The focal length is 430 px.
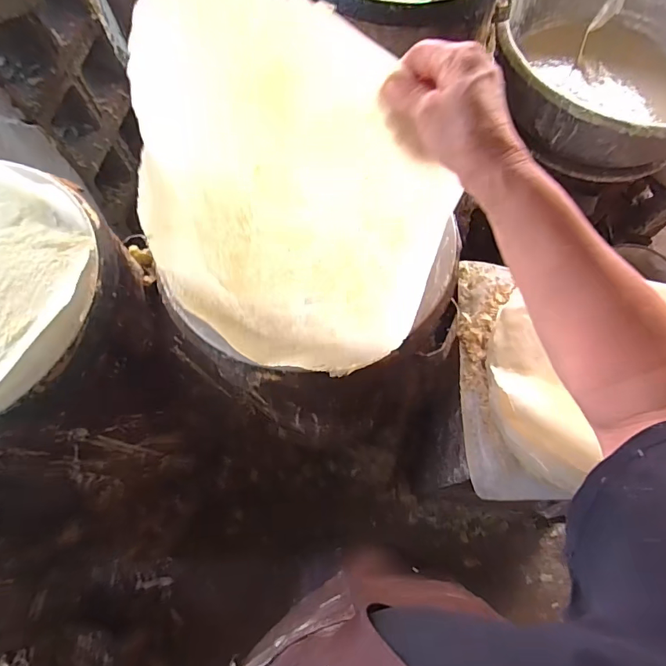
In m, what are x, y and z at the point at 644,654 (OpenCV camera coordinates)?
(0.132, 0.137, 0.167)

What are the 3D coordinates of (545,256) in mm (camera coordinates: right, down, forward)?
(145, -51, 288)

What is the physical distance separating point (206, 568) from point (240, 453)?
0.372 m

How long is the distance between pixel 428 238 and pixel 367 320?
122mm

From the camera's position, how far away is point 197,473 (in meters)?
1.272

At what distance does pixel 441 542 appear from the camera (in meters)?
1.195

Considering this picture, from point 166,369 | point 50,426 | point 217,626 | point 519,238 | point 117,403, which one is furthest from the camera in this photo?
point 217,626

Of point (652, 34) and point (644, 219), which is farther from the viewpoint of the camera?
point (644, 219)

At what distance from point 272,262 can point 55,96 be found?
40.54 inches

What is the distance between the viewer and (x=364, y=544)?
1.228 meters

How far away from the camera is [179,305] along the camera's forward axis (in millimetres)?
530

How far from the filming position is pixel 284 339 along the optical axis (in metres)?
0.516

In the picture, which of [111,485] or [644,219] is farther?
[644,219]

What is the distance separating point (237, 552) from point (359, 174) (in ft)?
3.965

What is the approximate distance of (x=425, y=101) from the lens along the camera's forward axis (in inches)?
11.76

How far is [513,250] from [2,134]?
4.304 ft

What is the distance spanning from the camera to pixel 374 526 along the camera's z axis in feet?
4.029

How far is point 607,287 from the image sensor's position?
26.9 cm

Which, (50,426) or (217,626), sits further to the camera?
(217,626)

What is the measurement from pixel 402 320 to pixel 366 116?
19.1 cm

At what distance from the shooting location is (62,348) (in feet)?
1.753

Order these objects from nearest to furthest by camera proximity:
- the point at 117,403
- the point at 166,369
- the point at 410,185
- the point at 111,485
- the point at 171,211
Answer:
1. the point at 410,185
2. the point at 171,211
3. the point at 117,403
4. the point at 166,369
5. the point at 111,485

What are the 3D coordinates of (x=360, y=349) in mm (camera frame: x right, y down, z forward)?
(33, 20, 493)
